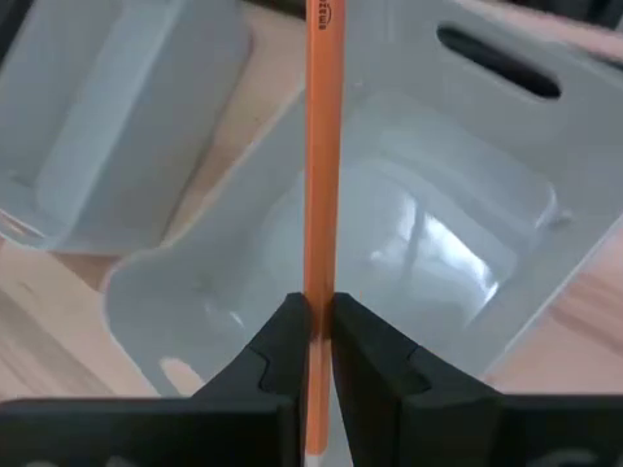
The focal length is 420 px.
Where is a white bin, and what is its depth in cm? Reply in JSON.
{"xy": [66, 164], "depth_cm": 31.5}
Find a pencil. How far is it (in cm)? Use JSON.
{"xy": [321, 40], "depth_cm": 8.4}
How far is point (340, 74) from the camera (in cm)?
8.7
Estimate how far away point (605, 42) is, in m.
0.20
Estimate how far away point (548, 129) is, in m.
0.22
